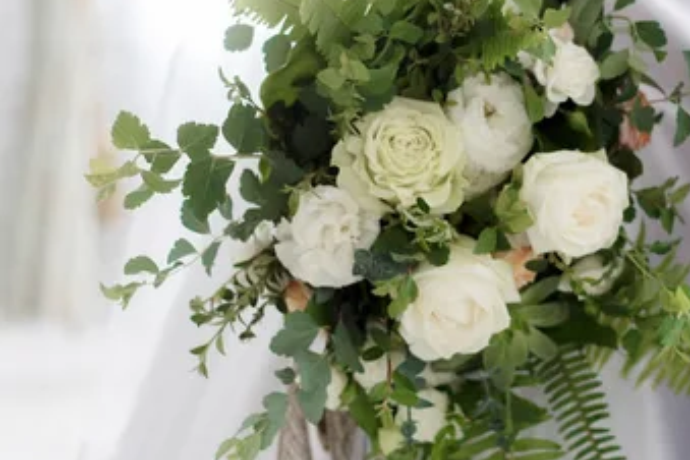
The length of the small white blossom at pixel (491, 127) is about 63 mm.
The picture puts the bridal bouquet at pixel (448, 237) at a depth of 995 mm.
